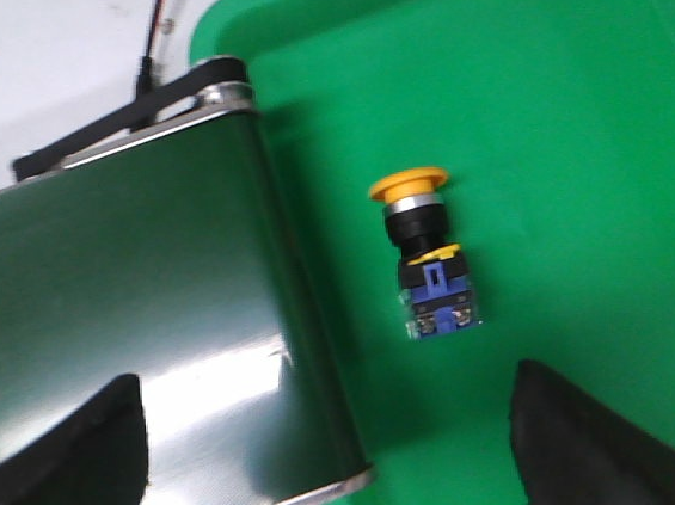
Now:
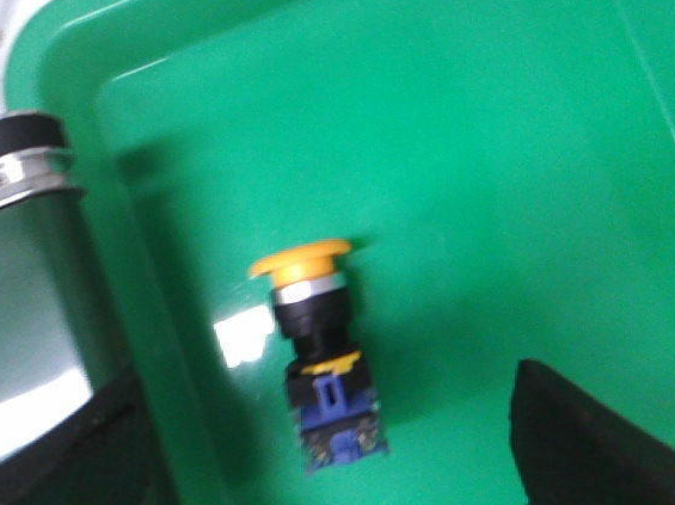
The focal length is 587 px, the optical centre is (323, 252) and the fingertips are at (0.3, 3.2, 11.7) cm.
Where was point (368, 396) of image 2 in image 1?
[463, 282]
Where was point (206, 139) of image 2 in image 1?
[330, 102]
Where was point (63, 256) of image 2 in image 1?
[248, 158]
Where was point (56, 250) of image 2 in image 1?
[243, 154]
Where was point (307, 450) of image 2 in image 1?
[416, 322]
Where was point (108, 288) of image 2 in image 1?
[275, 188]
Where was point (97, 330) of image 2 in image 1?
[273, 214]
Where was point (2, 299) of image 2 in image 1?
[206, 187]
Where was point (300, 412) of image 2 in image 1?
[409, 293]
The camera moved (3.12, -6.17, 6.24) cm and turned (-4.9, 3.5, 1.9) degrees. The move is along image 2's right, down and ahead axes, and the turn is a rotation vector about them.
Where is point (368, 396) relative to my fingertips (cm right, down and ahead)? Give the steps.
Same point in image 1: (463, 282)
Lens distortion: small
Corrected for the turn = (463, 282) rotated by (4.9, -3.5, -1.9) degrees = (426, 228)
Shift in y = 228 - 396 = -168 px
Pixels from centre = 228 - 252 = -24 px
Depth = (focal length * move down - pixels from centre * move ahead) / shift = (587 * (-6.17) - (-24) * 6.24) / (-168) = (-3621.79 - (-149.76)) / (-168) = -3472.03 / (-168) = 20.7 cm
Right of the camera = (x - centre x) * depth / focal length = (368 - 323) * 20.7 / 587 = 1.6 cm
Down from the camera = (y - centre y) * depth / focal length = (396 - 252) * 20.7 / 587 = 5.1 cm
From the fingertips = (right, down, depth) - fingertips = (1.6, 5.1, 20.7) - (0.3, 3.2, 11.7) = (1.3, 1.9, 9.0) cm
Would closing now pinch that exact spot? no
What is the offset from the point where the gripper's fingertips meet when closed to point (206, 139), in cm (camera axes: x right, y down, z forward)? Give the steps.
Same point in image 1: (330, 102)
Lens distortion: small
Corrected for the turn = (330, 102) rotated by (4.9, -3.5, -1.9) degrees = (288, 47)
Shift in y = 47 - 139 = -92 px
Pixels from centre = 47 - 252 = -205 px
Depth = (focal length * move down - pixels from centre * move ahead) / shift = (587 * (-6.17) - (-205) * 6.24) / (-92) = (-3621.79 - (-1279.2)) / (-92) = -2342.59 / (-92) = 25.5 cm
Right of the camera = (x - centre x) * depth / focal length = (206 - 323) * 25.5 / 587 = -5.1 cm
Down from the camera = (y - centre y) * depth / focal length = (139 - 252) * 25.5 / 587 = -4.9 cm
From the fingertips = (right, down, depth) - fingertips = (-5.1, -4.9, 25.5) - (0.3, 3.2, 11.7) = (-5.4, -8.1, 13.8) cm
Would closing now pinch that exact spot? no
